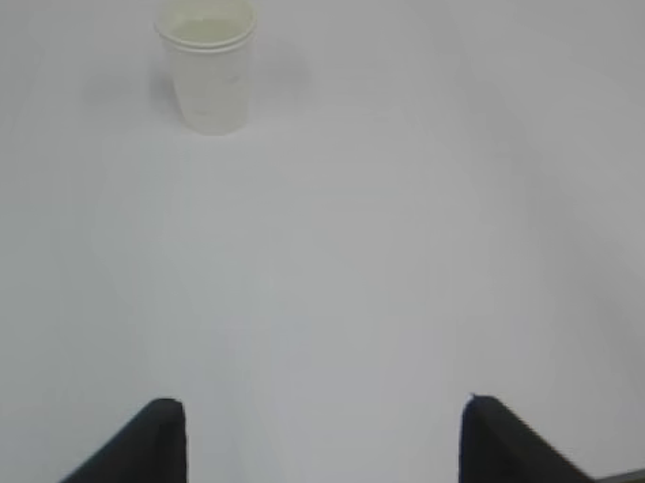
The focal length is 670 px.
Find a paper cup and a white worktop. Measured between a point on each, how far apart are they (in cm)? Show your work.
Paper cup: at (207, 63), depth ≈ 47.3 cm
White worktop: at (327, 279), depth ≈ 44.1 cm
Offset across the image ≈ 17.4 cm
Depth offset = 47.3 - 44.1 = 3.2 cm
Total distance = sqrt(offset across the image^2 + depth offset^2) = sqrt(17.4^2 + 3.2^2) = 17.7 cm
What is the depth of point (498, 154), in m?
0.524
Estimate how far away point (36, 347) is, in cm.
40.3
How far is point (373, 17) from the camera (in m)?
0.641
